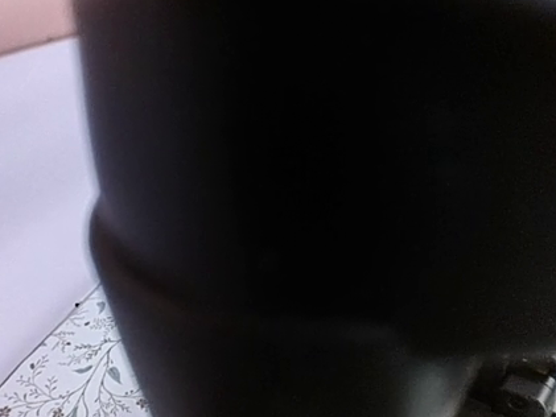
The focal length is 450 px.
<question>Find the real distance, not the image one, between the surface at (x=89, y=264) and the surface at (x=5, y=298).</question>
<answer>Approximately 16.6 centimeters.</answer>
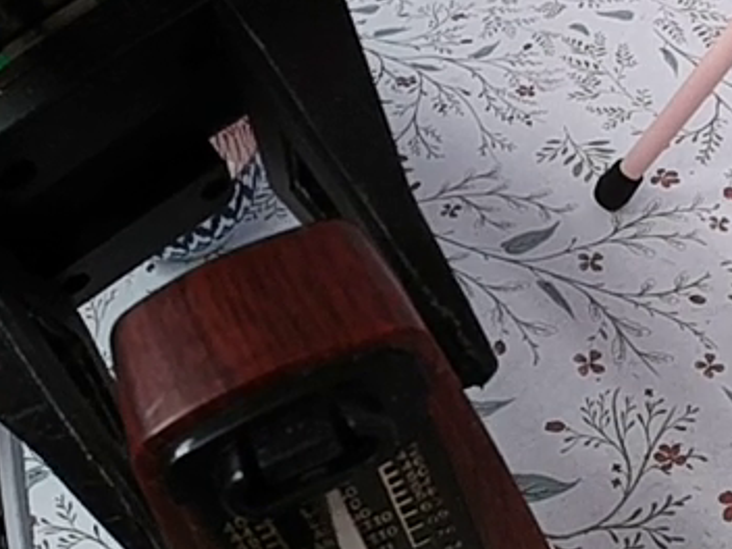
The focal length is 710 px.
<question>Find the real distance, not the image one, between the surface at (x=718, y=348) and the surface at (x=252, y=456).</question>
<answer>Approximately 27.5 centimeters.</answer>
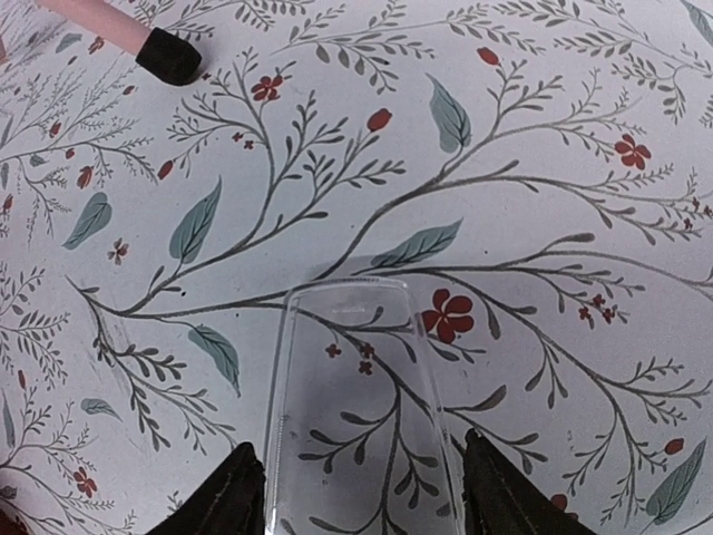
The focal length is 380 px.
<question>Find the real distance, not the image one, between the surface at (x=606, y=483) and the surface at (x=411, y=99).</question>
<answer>Approximately 14.4 centimeters.</answer>
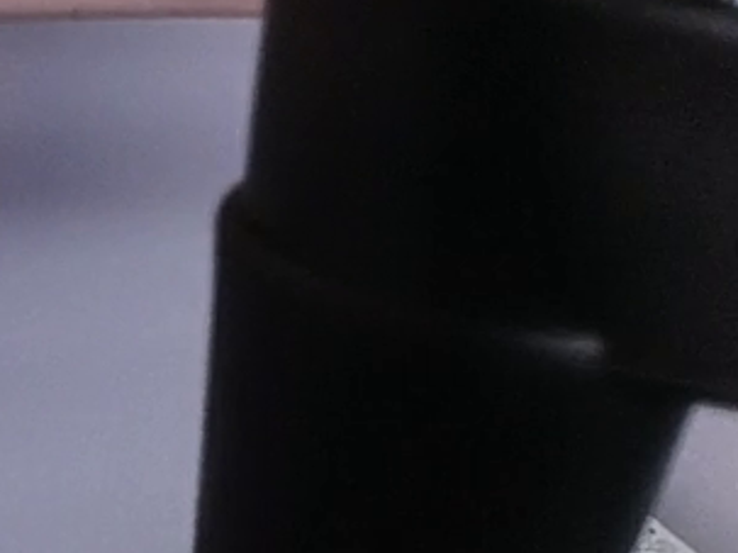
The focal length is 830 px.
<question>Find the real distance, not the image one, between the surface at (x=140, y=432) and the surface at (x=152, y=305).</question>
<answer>Approximately 9.0 centimeters.</answer>
